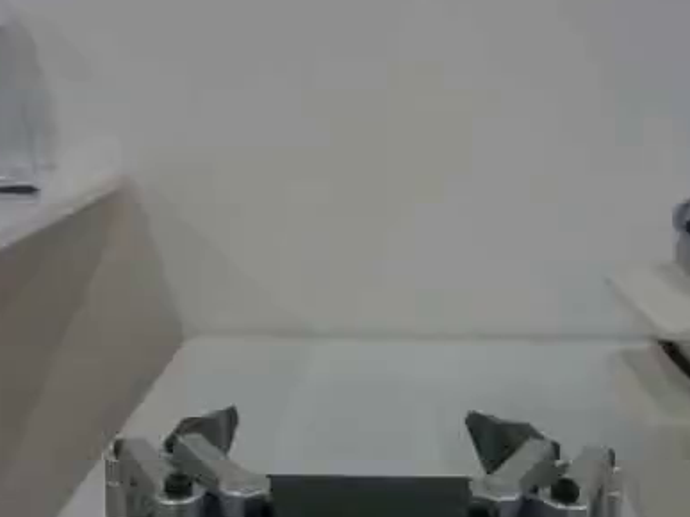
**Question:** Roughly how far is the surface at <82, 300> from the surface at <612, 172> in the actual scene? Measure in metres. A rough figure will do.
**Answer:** 0.64

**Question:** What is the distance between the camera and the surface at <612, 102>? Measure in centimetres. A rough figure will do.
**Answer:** 61

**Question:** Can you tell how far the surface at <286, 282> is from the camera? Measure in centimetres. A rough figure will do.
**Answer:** 70

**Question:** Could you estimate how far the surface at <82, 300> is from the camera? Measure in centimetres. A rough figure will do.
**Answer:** 73

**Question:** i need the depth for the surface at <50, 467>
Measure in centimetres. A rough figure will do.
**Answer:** 81

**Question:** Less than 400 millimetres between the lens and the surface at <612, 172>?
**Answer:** No.

